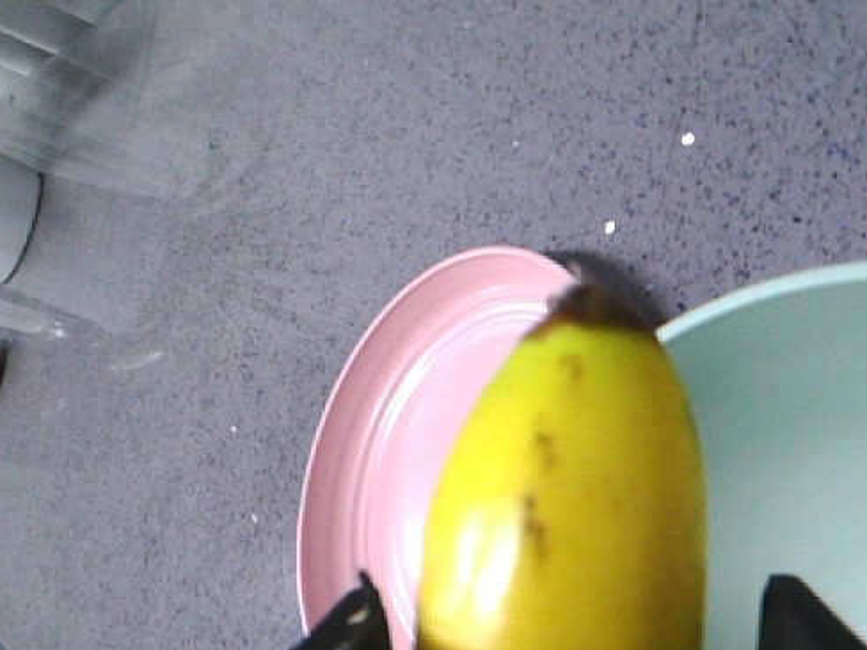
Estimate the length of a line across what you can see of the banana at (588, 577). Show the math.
Physical size ≈ 3.1 cm
Opposite edges: (426, 560), (703, 590)
Size in pixels = √((703 − 426)² + (590 − 560)²) = 279 px
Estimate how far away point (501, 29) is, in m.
0.436
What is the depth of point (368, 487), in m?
0.407
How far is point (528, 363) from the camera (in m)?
0.100
